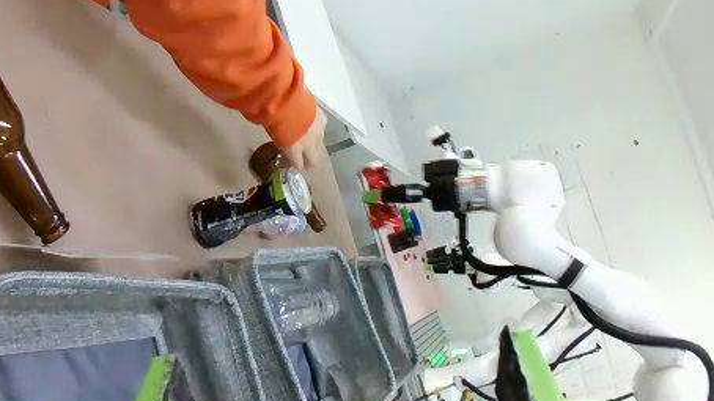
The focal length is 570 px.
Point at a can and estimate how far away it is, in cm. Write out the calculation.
Location: (217, 219)
Edges: (193, 228), (306, 187)
Span in pixels = √((306 - 193)² + (228 - 187)²) = 120 px
Physical span ≈ 13.5 cm
Depth = focal length · physical span / span in pixels = 570 · 13.5 / 120 = 64.1 cm
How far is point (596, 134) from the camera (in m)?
3.279
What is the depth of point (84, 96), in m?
0.517
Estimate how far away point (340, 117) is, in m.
1.666
